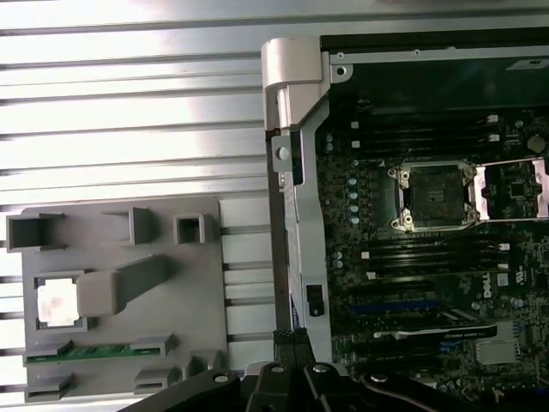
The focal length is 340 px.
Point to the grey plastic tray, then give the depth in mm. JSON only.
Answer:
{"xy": [184, 291], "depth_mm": 373}

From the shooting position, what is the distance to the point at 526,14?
39.7cm

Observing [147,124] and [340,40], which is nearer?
[340,40]

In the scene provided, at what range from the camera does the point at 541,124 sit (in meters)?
0.37

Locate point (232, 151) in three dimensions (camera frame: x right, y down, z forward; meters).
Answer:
(-0.045, -0.065, 0.384)

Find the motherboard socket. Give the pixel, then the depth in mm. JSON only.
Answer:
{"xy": [432, 196], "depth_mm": 365}

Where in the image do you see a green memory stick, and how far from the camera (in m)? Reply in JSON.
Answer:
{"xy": [98, 351], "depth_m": 0.353}

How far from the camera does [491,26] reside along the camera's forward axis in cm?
39.6

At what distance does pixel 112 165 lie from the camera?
1.253 ft

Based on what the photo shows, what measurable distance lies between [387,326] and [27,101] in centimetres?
45.0

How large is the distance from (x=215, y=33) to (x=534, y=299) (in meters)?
0.46

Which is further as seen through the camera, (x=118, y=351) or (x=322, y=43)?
(x=118, y=351)

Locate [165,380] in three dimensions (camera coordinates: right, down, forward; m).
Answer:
(-0.109, 0.175, 0.346)

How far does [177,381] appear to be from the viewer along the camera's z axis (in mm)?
364

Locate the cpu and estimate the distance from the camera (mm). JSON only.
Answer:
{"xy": [58, 302], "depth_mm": 354}

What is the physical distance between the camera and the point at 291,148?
231mm

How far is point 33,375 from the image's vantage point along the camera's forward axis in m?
0.36

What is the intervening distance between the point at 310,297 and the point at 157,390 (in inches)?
9.22

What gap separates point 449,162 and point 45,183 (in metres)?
0.45

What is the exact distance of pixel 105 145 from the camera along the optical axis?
382mm
